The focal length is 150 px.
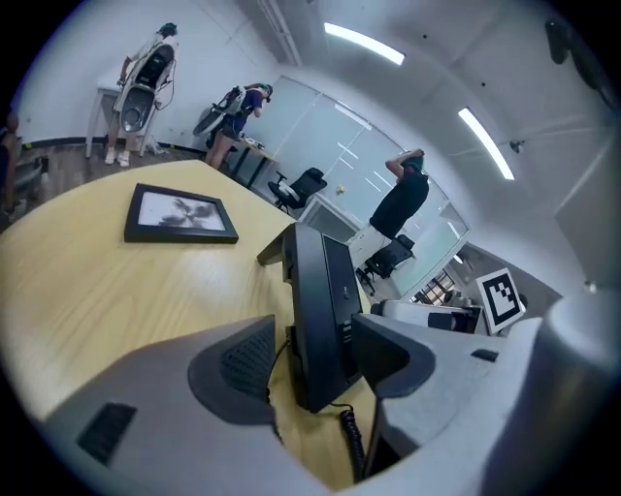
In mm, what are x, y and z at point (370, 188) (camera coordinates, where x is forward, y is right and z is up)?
(2494, 1063, 1067)

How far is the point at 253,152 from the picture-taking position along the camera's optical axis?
2.485m

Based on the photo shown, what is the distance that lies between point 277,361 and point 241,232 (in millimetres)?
212

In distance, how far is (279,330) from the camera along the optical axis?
162 mm

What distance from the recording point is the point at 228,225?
0.218 meters

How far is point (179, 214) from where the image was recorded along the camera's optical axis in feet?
0.528

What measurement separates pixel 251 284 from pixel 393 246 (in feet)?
8.817

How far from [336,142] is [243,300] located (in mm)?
2980

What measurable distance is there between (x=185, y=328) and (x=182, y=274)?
6.0 cm

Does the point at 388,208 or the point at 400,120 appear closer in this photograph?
the point at 388,208

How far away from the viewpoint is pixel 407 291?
307.8 centimetres

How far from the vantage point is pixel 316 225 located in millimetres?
2794

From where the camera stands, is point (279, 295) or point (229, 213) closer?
point (279, 295)

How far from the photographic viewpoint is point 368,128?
215.4cm

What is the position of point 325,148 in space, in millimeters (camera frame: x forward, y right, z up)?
(2403, 242, 1802)

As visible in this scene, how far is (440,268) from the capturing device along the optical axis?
2708 millimetres

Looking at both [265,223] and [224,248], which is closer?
[224,248]

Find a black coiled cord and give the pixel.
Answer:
[348, 437]
